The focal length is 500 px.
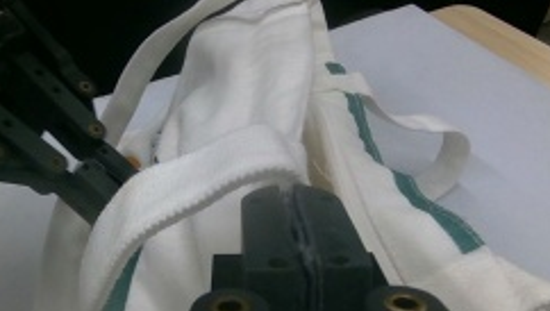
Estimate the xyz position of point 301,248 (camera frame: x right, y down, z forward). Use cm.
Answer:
(0.4, 1.6, 8.5)

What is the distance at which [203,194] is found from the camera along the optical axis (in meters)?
0.12

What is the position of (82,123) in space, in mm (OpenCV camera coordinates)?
(-81, -13, 206)

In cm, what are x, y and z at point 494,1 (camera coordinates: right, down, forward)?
(50.3, -35.3, 120.2)

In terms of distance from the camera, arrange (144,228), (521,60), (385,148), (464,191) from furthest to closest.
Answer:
1. (521,60)
2. (385,148)
3. (464,191)
4. (144,228)

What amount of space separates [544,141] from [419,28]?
0.651ft

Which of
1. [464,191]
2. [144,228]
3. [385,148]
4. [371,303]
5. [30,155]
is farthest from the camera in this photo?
[385,148]

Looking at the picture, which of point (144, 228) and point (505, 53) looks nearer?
point (144, 228)

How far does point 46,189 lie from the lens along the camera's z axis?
196 millimetres

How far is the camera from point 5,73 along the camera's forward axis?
0.655ft

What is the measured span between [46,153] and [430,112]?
31.3cm

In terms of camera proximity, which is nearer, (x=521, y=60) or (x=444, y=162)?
(x=444, y=162)

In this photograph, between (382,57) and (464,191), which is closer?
(464,191)

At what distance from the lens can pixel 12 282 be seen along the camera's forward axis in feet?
1.02

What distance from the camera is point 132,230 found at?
0.405 ft

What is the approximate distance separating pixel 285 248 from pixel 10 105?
0.18 meters

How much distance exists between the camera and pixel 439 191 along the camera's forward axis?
1.130 ft

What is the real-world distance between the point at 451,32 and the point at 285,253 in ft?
1.59

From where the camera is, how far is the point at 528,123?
0.39 m

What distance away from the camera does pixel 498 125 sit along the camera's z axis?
0.39 m

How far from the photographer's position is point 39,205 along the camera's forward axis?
0.37 metres

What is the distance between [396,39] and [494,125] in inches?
6.15
